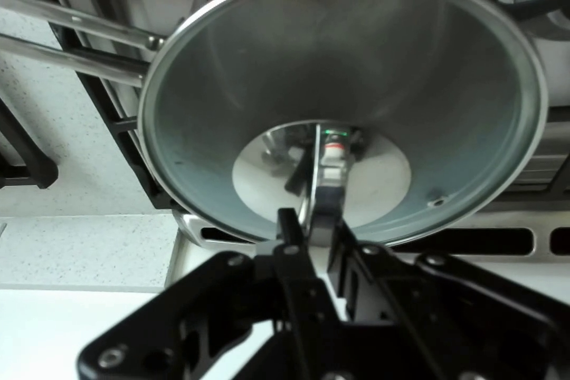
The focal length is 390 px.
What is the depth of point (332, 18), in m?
0.143
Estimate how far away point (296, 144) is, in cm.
17.0
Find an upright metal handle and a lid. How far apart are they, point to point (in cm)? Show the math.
Upright metal handle: at (324, 206), depth ≈ 15.5 cm
Lid: at (200, 132), depth ≈ 18.1 cm
Offset across the image ≈ 6.2 cm
Depth offset = 18.1 − 15.5 = 2.6 cm
Total distance = √(offset across the image² + depth offset²) = √(6.2² + 2.6²) = 6.7 cm
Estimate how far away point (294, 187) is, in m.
0.180
